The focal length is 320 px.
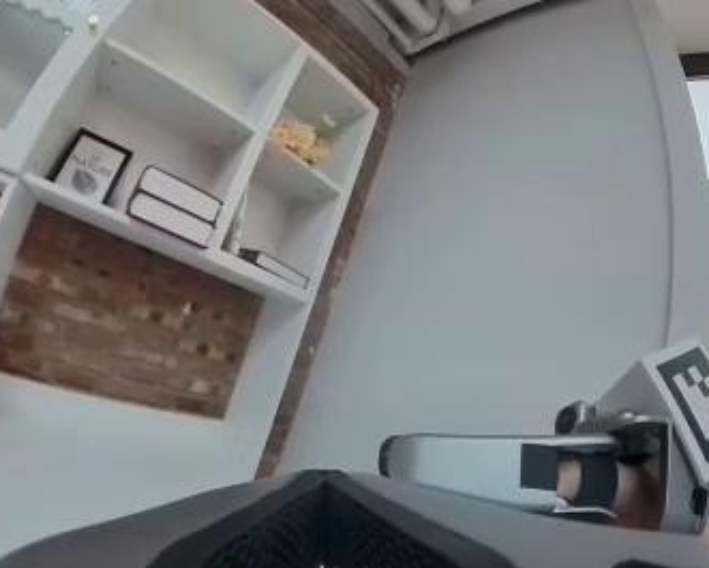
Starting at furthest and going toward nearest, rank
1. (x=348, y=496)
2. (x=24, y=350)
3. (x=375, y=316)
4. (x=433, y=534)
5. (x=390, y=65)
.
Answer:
1. (x=390, y=65)
2. (x=375, y=316)
3. (x=24, y=350)
4. (x=348, y=496)
5. (x=433, y=534)

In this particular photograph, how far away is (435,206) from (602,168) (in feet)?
1.75

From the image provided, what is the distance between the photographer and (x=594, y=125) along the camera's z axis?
817mm

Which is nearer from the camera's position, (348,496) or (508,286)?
(348,496)

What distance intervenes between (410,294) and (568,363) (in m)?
0.52

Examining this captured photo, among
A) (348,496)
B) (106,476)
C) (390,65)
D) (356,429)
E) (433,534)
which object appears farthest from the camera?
(390,65)

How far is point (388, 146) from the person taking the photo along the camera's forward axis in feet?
4.70

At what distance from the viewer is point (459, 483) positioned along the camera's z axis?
0.12 m

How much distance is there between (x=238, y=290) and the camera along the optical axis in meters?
1.02

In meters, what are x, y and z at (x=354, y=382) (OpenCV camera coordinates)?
(0.003, 0.334, 1.065)

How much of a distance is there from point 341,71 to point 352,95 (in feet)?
1.64

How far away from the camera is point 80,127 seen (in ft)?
2.02

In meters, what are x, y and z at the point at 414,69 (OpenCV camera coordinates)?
(0.328, -1.117, 1.542)

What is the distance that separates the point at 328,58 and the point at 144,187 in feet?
3.54

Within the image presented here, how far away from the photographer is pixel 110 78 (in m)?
0.58

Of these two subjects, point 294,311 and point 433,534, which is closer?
point 433,534

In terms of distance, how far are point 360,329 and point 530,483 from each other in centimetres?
103.0

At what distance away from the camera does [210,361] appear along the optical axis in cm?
96.7

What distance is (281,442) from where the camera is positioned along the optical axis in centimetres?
115.8

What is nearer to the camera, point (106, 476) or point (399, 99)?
point (106, 476)

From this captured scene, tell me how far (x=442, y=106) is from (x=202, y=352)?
135.0cm

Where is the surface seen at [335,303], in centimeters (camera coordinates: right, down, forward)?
(-7.6, 7.6, 127.8)

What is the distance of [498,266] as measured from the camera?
2.914 ft
